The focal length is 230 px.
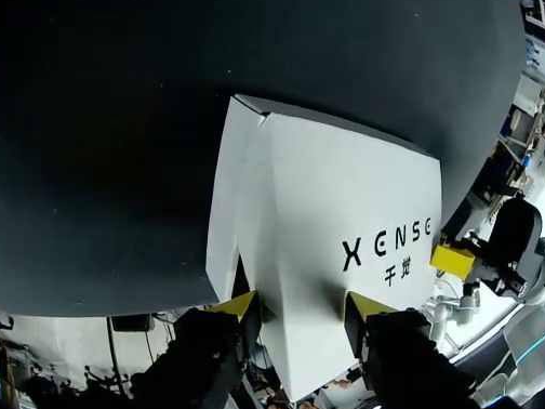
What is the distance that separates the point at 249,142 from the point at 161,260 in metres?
0.122

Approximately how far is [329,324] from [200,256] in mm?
114

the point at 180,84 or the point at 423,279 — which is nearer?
the point at 180,84

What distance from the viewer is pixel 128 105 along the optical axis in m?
0.092

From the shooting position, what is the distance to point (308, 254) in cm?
10.5

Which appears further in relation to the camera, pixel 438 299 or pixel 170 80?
pixel 438 299

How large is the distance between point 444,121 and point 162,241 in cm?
32.9

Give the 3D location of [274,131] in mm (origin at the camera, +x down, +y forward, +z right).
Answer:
(-29, 88, 0)

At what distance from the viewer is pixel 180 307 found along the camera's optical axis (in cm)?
20.9

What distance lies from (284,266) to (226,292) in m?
0.075

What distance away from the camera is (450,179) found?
0.329 meters

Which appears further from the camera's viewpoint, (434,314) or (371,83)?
(434,314)

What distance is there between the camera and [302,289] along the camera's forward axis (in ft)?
0.344

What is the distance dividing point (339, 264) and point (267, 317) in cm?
4.9

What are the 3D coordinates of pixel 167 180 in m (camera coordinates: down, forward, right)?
(-0.015, 0.128, -0.064)

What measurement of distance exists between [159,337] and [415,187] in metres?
1.908

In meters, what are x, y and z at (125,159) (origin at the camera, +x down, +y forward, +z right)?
(-0.025, 0.108, -0.083)

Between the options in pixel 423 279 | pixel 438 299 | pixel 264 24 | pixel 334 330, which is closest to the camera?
pixel 264 24

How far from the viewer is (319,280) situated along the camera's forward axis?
0.110 meters

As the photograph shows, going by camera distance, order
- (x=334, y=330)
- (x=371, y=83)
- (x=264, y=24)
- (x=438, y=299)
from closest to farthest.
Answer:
(x=264, y=24) → (x=334, y=330) → (x=371, y=83) → (x=438, y=299)

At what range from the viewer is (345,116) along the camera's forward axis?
0.155 meters

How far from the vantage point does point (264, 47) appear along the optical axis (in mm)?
103

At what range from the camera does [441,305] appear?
38.72 inches
